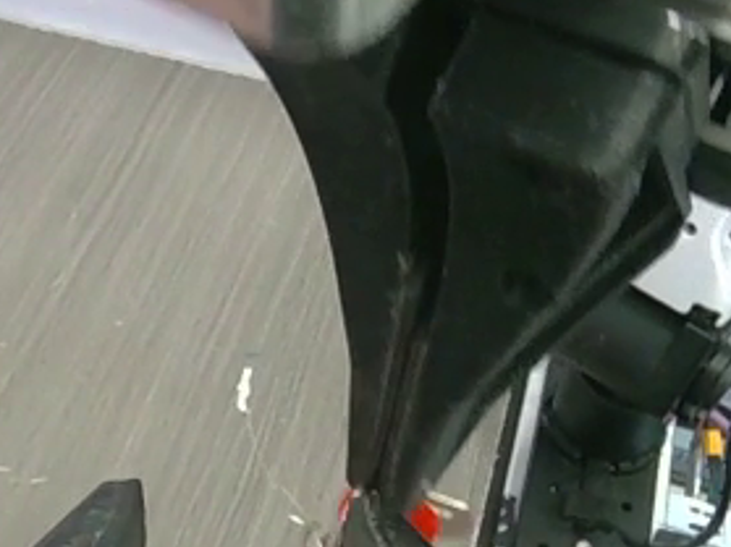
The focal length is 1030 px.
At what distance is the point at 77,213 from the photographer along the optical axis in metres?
0.68

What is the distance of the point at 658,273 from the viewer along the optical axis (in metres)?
0.48

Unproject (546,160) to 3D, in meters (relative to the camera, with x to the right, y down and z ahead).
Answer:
(0.019, -0.012, 0.113)

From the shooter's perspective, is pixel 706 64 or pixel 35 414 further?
pixel 35 414

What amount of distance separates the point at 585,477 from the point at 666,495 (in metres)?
0.05

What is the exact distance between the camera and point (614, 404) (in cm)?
53.7

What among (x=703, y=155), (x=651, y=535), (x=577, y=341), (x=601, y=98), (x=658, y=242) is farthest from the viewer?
(x=651, y=535)

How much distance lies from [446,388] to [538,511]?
412 mm

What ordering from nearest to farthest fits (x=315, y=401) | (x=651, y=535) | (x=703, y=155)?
(x=703, y=155)
(x=651, y=535)
(x=315, y=401)

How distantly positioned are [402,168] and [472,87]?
25 millimetres

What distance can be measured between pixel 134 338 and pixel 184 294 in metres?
0.05

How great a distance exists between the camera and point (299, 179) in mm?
725

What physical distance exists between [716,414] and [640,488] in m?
0.07

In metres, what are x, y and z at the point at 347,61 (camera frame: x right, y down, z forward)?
(-0.002, -0.024, 0.119)

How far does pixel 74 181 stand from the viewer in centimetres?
70.1

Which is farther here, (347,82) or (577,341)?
(577,341)

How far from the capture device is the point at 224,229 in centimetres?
68.5

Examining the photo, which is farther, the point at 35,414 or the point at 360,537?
the point at 35,414

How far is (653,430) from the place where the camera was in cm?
55.7

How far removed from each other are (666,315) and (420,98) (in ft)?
1.25

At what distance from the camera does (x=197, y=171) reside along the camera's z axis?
72.0 centimetres

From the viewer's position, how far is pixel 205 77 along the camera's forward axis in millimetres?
791

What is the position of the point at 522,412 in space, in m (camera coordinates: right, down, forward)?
(0.090, 0.081, 0.604)
